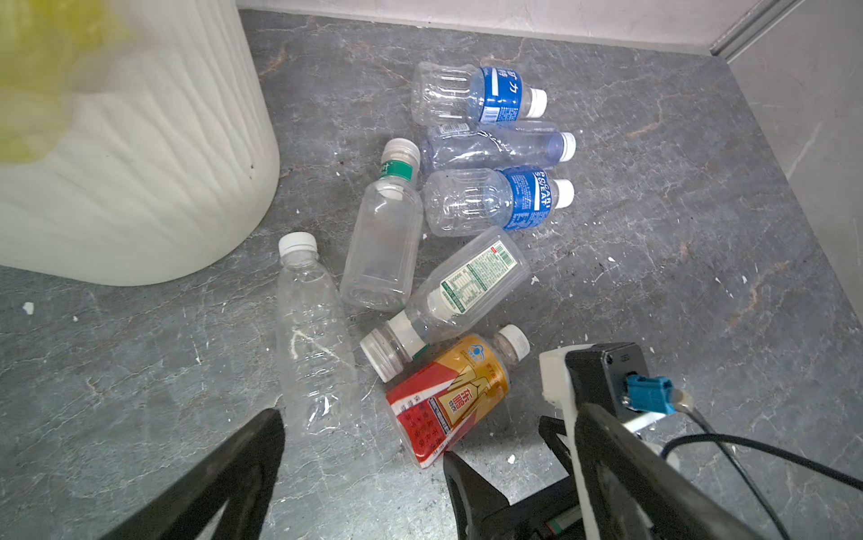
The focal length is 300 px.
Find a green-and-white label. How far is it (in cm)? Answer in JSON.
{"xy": [474, 278], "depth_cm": 26.3}
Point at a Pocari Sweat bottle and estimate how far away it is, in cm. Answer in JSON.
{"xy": [456, 94], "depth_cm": 32.9}
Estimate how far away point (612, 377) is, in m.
0.146
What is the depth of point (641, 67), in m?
0.501
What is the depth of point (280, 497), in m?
0.239
